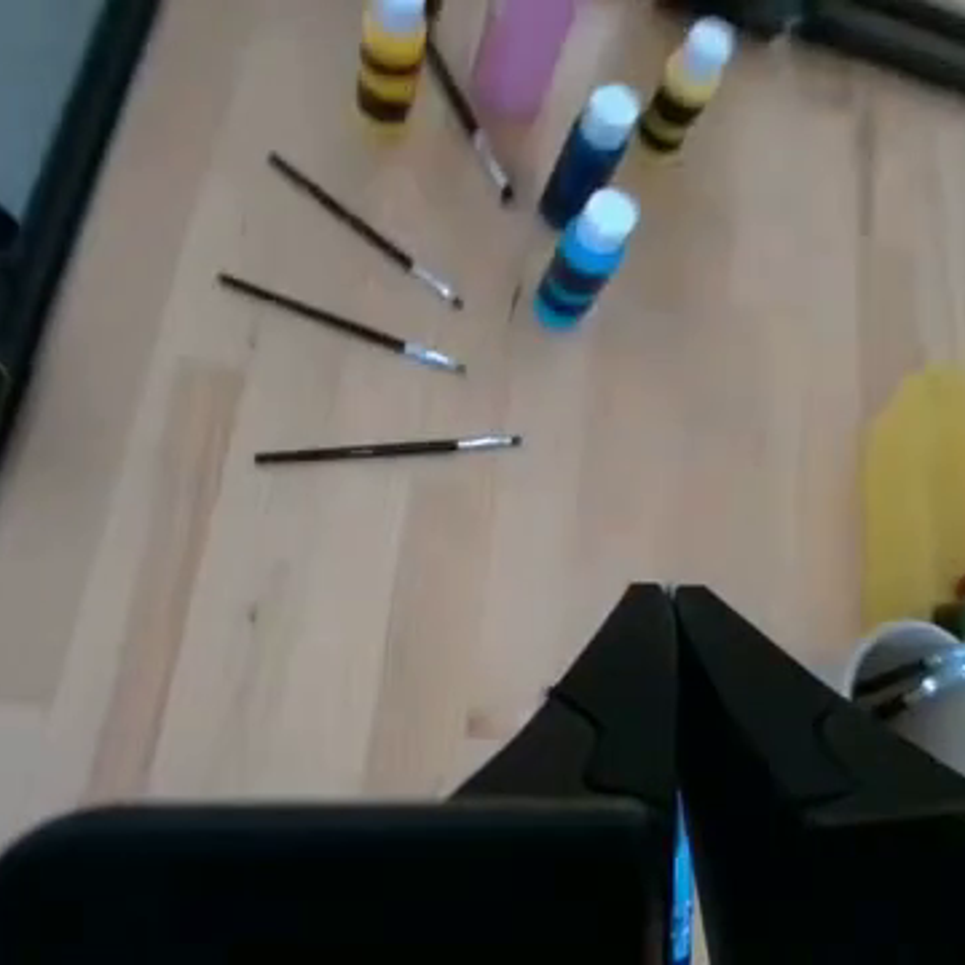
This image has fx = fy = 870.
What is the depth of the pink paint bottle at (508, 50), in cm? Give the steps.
Physical span: about 4.5 cm
Endpoints: (482, 43), (554, 64)
Apparent span = sqrt((554 - 482)^2 + (64 - 43)^2) = 75 px
Distance from the camera = focal length * physical span / apparent span = 870 * 4.5 / 75 = 52.2 cm
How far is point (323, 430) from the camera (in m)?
0.463
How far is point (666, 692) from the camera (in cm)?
7.5
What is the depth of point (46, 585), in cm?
40.1
